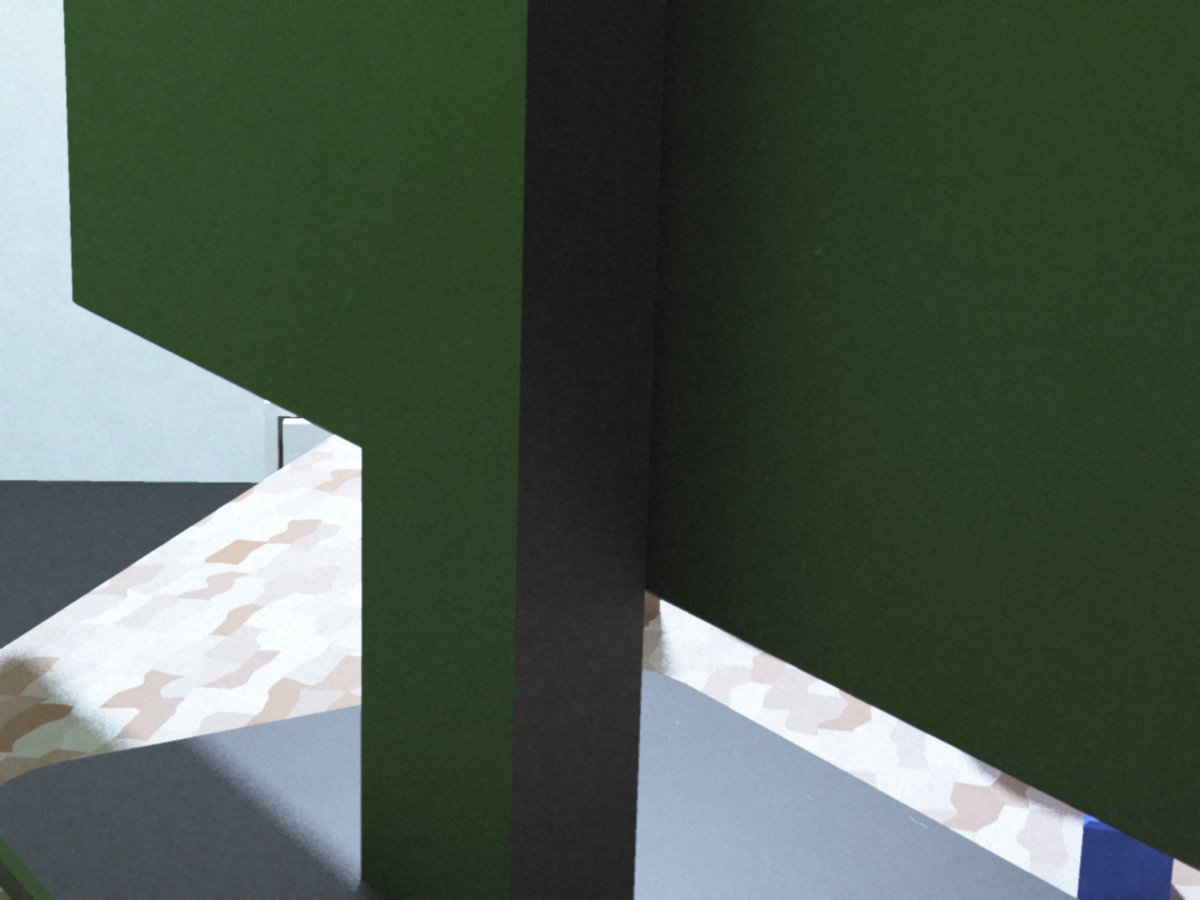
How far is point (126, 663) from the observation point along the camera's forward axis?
1.832 ft

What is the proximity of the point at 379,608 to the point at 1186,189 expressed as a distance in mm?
185

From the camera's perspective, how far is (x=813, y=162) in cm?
32.4

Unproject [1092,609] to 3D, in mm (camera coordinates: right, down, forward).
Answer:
(63, 20, 286)

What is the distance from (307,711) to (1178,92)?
317 mm

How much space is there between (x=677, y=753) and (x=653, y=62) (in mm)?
185

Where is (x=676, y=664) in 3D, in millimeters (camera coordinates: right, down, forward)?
(19, 54, 569)

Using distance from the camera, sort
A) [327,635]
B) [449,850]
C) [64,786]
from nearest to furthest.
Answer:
1. [449,850]
2. [64,786]
3. [327,635]

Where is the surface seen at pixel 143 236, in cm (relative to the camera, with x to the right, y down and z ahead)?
(-11.2, -5.3, 55.2)

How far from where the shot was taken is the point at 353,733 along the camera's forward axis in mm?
491

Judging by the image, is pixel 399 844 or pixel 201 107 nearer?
pixel 399 844

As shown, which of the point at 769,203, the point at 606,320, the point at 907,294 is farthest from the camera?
the point at 606,320

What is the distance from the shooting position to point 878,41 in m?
0.309

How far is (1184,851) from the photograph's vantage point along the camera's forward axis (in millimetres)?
277

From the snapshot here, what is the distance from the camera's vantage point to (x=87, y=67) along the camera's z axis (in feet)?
1.877

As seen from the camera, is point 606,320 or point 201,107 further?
point 201,107

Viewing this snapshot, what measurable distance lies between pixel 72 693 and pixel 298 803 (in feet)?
0.350

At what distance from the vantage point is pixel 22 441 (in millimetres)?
3630

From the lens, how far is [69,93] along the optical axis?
58.5cm

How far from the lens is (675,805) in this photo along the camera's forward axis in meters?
0.459

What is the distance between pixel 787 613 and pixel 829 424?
32mm

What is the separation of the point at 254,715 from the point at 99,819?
0.086 metres
